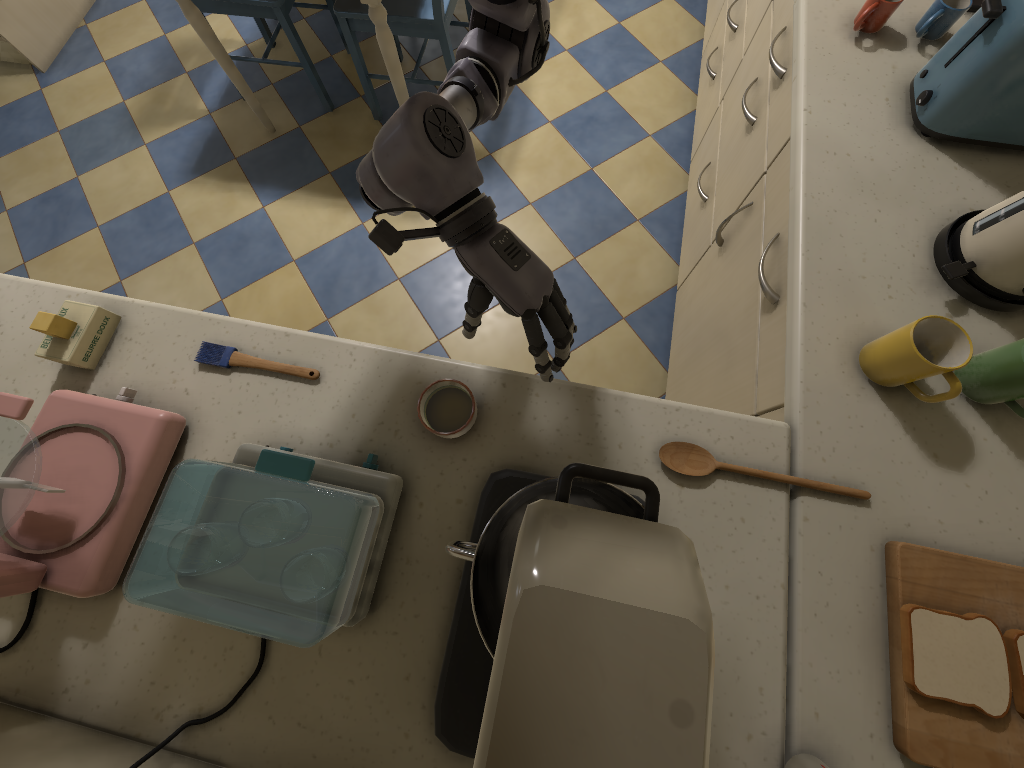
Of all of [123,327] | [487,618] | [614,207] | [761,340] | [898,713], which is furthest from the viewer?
[614,207]

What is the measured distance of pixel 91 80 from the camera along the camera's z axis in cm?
207.3

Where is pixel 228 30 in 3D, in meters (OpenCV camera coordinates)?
(-1.535, -1.914, 2.148)

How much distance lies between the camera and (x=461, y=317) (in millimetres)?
1638

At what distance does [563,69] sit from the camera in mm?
2002

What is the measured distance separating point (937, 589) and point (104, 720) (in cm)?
110.3

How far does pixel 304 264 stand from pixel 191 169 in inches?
32.16

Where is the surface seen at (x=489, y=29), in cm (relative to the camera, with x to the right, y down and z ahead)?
(-2.9, -45.0, 50.3)

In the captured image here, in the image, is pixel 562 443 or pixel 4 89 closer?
pixel 562 443

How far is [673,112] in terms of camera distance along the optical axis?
190.6 centimetres

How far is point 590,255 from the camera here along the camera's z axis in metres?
1.70

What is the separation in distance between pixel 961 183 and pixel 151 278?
259.1cm

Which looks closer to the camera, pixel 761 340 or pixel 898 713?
pixel 898 713

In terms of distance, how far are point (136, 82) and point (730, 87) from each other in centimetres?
283.5

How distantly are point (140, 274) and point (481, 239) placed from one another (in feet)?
6.95

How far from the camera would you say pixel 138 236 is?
1.79 meters

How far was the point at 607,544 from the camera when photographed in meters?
0.26

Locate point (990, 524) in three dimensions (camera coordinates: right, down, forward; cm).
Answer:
(67.1, 19.7, 55.7)

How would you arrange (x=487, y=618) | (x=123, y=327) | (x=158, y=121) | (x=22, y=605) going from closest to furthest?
(x=487, y=618)
(x=22, y=605)
(x=123, y=327)
(x=158, y=121)

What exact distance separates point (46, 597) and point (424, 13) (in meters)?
1.96

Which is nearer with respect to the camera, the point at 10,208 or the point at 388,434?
the point at 388,434

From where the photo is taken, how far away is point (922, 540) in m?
0.55

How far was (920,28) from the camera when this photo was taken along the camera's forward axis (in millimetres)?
780
